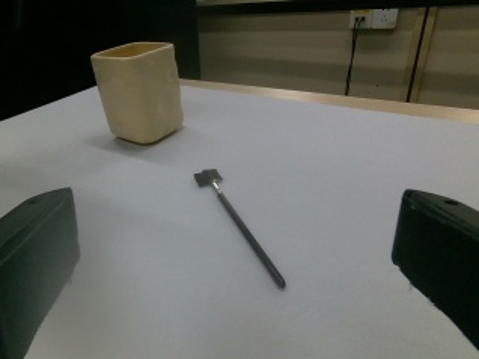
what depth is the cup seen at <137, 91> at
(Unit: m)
0.377 m
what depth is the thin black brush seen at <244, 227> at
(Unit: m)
0.262 m
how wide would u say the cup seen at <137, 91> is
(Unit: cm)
10.0 cm
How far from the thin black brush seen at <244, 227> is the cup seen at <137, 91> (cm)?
21.1 cm
